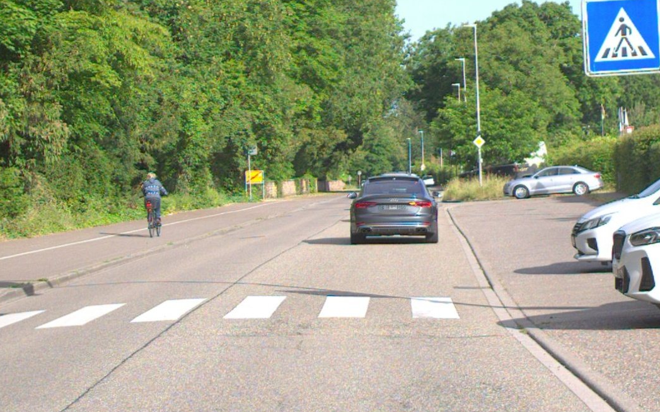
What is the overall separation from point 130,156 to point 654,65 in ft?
184

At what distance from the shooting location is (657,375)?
53.7 feet

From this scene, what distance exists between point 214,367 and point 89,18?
46.1m

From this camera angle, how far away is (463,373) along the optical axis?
17.1m

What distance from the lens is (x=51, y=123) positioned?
61047 millimetres

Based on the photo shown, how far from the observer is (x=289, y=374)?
674 inches

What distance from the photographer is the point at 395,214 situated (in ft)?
143

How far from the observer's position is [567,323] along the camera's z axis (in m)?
22.9

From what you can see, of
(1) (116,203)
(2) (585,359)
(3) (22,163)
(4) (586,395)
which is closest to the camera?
(4) (586,395)

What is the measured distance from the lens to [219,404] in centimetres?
1489

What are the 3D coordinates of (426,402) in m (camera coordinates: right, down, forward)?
(0.66, 1.35, 14.90)

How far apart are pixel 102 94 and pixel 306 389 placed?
175ft

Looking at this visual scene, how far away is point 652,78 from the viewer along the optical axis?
22.2 meters

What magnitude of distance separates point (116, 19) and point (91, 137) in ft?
29.3

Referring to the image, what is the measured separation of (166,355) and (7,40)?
121 ft

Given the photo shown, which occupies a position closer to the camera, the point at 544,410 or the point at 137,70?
the point at 544,410

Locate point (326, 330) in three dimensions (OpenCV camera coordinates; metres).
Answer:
(-0.04, 1.26, 22.02)

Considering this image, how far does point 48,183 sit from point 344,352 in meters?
42.7

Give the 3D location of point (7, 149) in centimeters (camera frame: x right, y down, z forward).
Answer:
(-829, -144, 5543)

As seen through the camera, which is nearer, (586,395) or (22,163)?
(586,395)

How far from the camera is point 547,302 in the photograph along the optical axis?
2670 cm

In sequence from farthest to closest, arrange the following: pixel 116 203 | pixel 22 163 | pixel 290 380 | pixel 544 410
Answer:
1. pixel 116 203
2. pixel 22 163
3. pixel 290 380
4. pixel 544 410

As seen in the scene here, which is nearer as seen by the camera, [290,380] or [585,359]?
[290,380]
